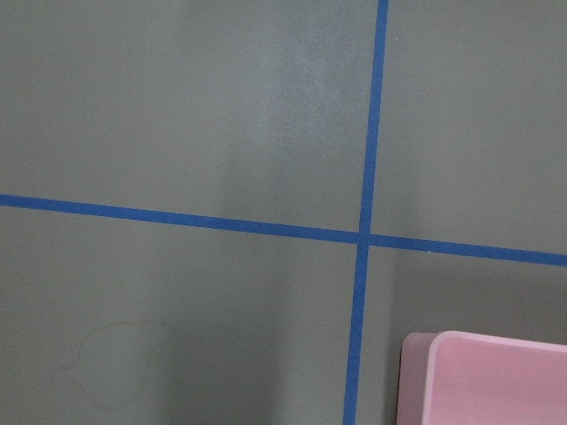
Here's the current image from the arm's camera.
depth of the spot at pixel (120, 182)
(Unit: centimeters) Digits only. 38.5
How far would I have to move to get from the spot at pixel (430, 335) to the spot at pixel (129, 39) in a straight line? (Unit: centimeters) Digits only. 37.4
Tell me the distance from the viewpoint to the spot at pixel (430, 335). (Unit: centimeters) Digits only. 28.0
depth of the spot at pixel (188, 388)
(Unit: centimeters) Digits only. 35.2
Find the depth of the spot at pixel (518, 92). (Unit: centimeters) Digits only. 39.2
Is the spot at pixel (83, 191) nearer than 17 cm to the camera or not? no
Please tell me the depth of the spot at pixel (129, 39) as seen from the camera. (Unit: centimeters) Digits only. 41.1
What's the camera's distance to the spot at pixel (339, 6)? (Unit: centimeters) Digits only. 41.3
